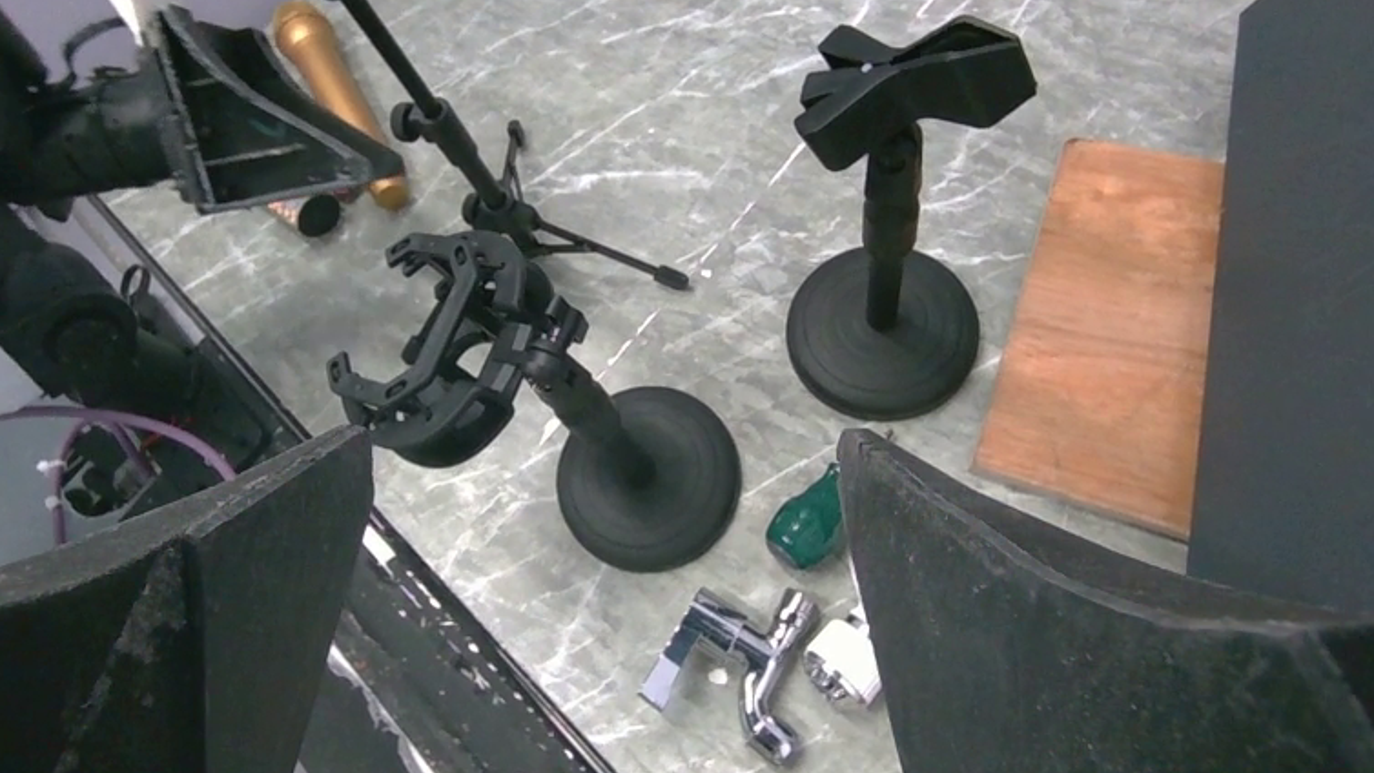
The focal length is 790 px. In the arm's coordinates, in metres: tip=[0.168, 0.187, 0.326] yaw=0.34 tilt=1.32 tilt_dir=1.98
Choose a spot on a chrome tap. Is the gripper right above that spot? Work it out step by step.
Chrome tap: at (715, 628)
Going straight down, the gripper lands at: (769, 616)
Gap right in the image ≈ -0.027 m
Gap up in the image ≈ -0.007 m
Image right, in the arm's axes = (cos(yaw), sin(yaw)) = (cos(0.34), sin(0.34)) = (0.943, 0.333)
Image up, in the arm's axes = (-sin(yaw), cos(yaw)) = (-0.333, 0.943)
Move = gap right × image right + gap up × image up = -0.027 × (0.943, 0.333) + (-0.007) × (-0.333, 0.943) = (-0.023, -0.016) m
New position = tip + move = (0.168, 0.187) + (-0.023, -0.016) = (0.145, 0.171) m
Length of the move = √((-0.023)² + (-0.016)²) = 0.028 m
Lined up (within 0.02 m)? 0.028 ≥ 0.02, so no
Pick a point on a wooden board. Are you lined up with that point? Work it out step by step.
Wooden board: at (1090, 434)
Going straight down, the gripper lands at: (769, 616)
Gap right in the image ≈ 0.174 m
Gap up in the image ≈ 0.085 m
Image right, in the arm's axes = (cos(yaw), sin(yaw)) = (cos(0.34), sin(0.34)) = (0.943, 0.333)
Image up, in the arm's axes = (-sin(yaw), cos(yaw)) = (-0.333, 0.943)
Move = gap right × image right + gap up × image up = 0.174 × (0.943, 0.333) + 0.085 × (-0.333, 0.943) = (0.136, 0.138) m
New position = tip + move = (0.168, 0.187) + (0.136, 0.138) = (0.304, 0.325) m
Length of the move = √(0.136² + 0.138²) = 0.194 m
Lined up (within 0.02 m)? 0.194 ≥ 0.02, so no
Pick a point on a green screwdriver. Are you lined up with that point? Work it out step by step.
Green screwdriver: at (806, 522)
Going straight down, the gripper lands at: (769, 616)
Gap right in the image ≈ 0.024 m
Gap up in the image ≈ 0.044 m
Image right, in the arm's axes = (cos(yaw), sin(yaw)) = (cos(0.34), sin(0.34)) = (0.943, 0.333)
Image up, in the arm's axes = (-sin(yaw), cos(yaw)) = (-0.333, 0.943)
Move = gap right × image right + gap up × image up = 0.024 × (0.943, 0.333) + 0.044 × (-0.333, 0.943) = (0.008, 0.049) m
New position = tip + move = (0.168, 0.187) + (0.008, 0.049) = (0.176, 0.236) m
Length of the move = √(0.008² + 0.049²) = 0.050 m
Lined up (within 0.02 m)? 0.050 ≥ 0.02, so no
